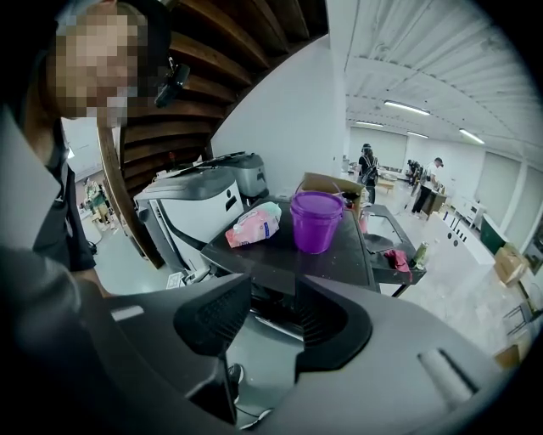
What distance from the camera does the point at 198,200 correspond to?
59.1 centimetres

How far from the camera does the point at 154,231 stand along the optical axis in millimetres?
691

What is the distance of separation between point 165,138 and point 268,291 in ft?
5.836

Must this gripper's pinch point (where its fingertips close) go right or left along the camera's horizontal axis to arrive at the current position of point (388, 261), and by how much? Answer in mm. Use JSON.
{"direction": "right", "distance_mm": 755}

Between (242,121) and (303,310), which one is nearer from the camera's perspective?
(303,310)

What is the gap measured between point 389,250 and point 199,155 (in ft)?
8.445

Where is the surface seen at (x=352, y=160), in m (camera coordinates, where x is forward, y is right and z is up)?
(4.991, 3.628, 2.410)

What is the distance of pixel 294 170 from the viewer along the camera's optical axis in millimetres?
1534

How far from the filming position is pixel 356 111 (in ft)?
10.262

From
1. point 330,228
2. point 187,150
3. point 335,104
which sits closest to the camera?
point 330,228

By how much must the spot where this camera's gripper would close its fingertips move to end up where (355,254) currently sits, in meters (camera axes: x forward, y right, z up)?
(0.287, 0.298, -0.090)

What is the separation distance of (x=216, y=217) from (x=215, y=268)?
13.90 inches

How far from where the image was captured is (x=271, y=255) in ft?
1.415

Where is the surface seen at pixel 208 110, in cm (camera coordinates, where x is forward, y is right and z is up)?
(114.1, -72.6, 117.0)

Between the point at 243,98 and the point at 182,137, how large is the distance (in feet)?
2.954

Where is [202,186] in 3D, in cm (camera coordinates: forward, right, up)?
(61.2, -36.2, 14.1)

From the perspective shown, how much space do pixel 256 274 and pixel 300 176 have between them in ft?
4.658

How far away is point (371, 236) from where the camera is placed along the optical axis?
32.11 inches

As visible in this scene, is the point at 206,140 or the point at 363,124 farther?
the point at 363,124

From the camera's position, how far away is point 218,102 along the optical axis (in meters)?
1.157

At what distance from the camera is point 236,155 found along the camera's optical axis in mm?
1328

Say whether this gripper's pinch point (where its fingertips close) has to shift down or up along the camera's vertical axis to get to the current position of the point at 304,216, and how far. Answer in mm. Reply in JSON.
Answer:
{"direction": "up", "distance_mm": 46}

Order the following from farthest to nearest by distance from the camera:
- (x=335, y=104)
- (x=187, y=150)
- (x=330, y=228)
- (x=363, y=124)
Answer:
1. (x=363, y=124)
2. (x=187, y=150)
3. (x=335, y=104)
4. (x=330, y=228)

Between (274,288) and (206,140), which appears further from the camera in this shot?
(206,140)

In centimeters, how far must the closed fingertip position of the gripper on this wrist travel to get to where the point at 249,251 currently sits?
36.1

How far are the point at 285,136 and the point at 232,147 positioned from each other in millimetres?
753

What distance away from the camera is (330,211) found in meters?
0.344
